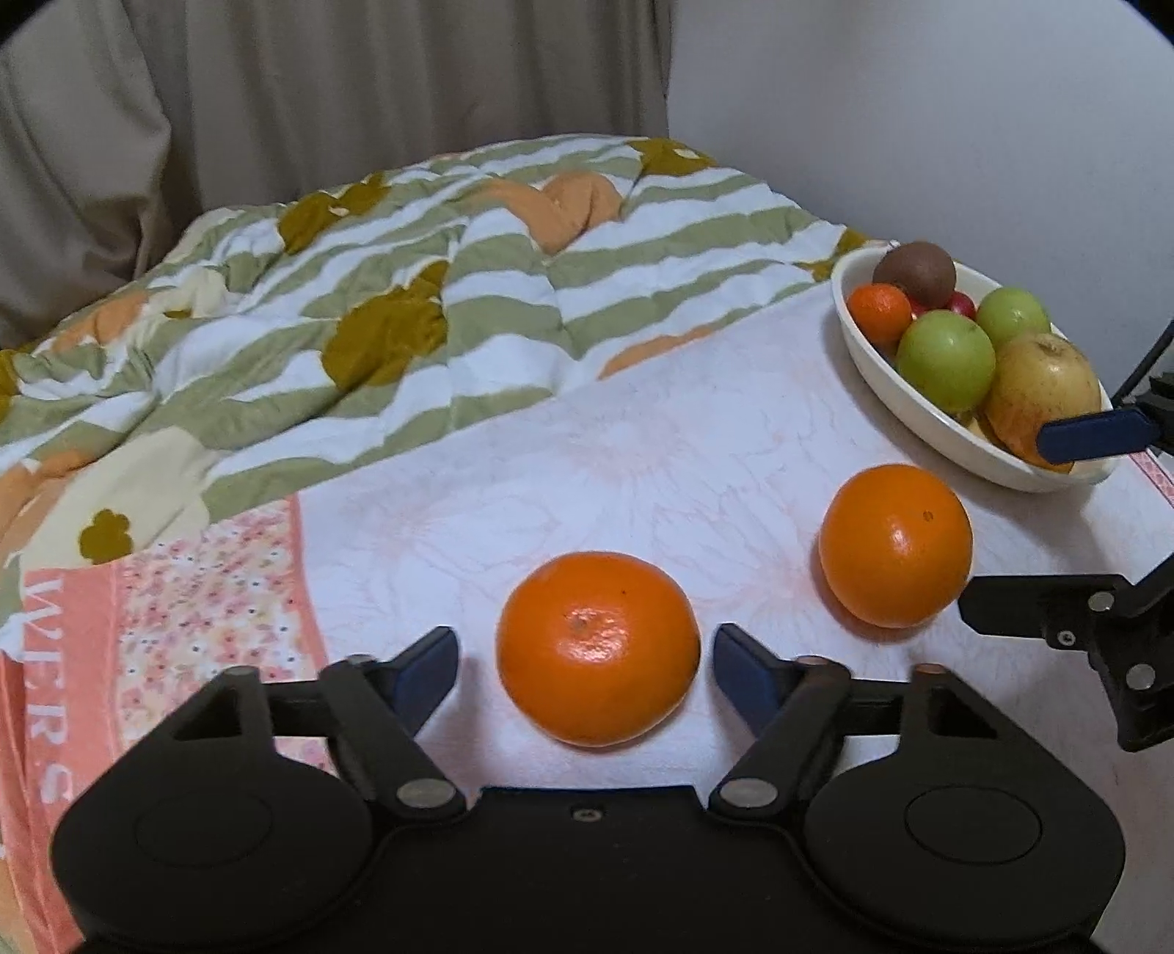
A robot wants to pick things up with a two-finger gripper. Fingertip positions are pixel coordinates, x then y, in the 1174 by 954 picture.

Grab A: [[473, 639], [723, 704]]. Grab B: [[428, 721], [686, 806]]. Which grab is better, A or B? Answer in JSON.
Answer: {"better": "A", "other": "slips"}

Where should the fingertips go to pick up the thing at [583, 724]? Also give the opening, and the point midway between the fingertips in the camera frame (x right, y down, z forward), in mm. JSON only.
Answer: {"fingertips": [[472, 664], [721, 661]], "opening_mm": 77, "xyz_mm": [2, 47, 163]}

